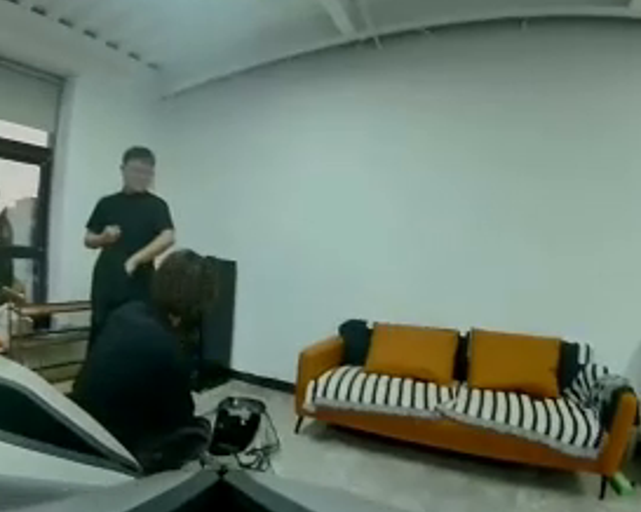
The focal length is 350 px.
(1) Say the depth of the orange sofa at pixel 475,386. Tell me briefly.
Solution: About 1.84 m from the camera.
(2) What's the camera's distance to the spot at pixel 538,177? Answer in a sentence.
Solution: The spot at pixel 538,177 sits about 2.08 m away.
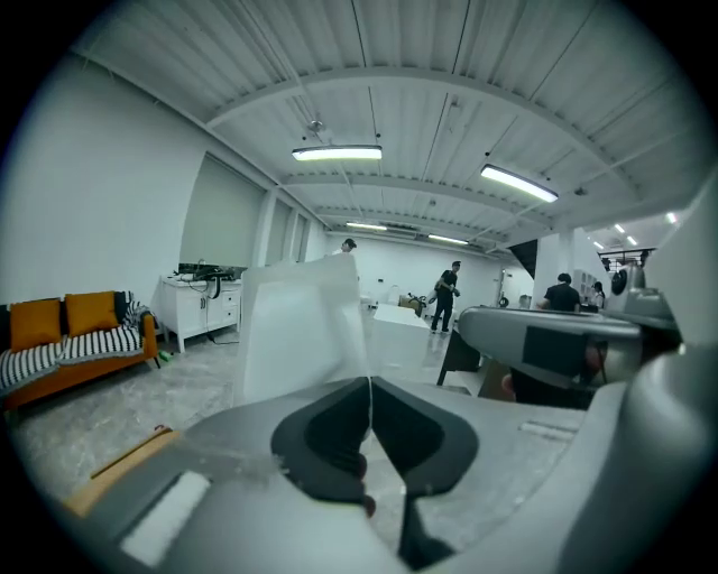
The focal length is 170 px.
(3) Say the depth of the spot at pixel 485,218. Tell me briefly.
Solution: About 3.17 m from the camera.
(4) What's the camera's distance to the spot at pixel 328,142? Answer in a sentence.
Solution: The spot at pixel 328,142 sits about 1.60 m away.
